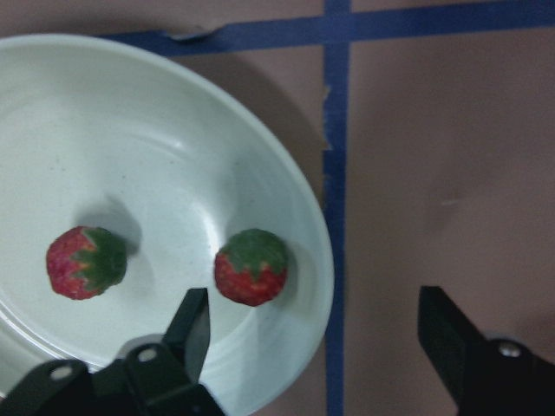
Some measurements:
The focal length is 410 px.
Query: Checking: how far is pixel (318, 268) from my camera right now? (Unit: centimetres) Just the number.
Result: 17.0
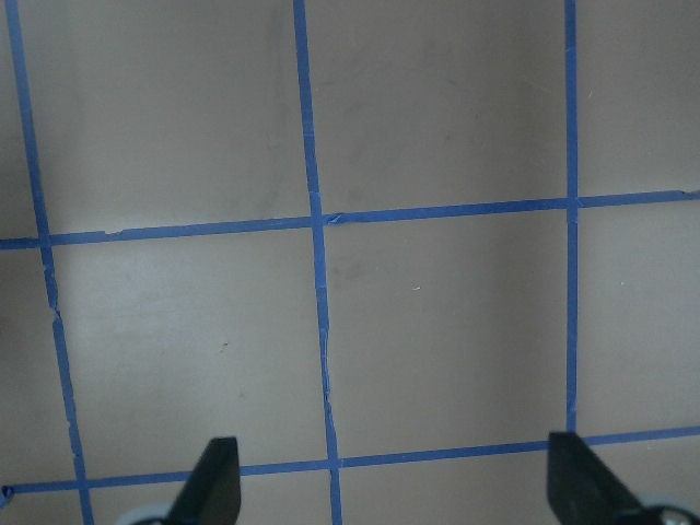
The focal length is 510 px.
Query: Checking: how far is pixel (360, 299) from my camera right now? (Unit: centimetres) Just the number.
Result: 47.4
